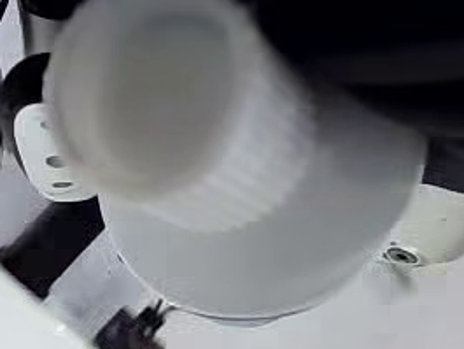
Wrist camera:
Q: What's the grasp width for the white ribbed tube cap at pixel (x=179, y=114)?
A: 2.7 centimetres
